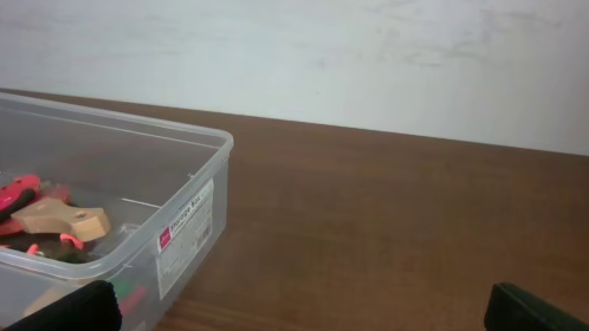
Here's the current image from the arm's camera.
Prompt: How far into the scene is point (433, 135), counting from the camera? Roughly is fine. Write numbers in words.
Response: Six hundred three millimetres.

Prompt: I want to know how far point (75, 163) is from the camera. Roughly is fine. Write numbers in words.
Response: Four hundred twenty-two millimetres.

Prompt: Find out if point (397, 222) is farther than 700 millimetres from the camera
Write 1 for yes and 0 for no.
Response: 0

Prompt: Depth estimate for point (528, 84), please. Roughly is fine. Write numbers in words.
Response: Five hundred thirty-eight millimetres.

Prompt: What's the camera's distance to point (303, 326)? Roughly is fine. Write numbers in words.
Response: Two hundred ninety-three millimetres.

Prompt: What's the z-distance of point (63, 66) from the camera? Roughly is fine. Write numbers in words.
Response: Six hundred seventy-one millimetres.

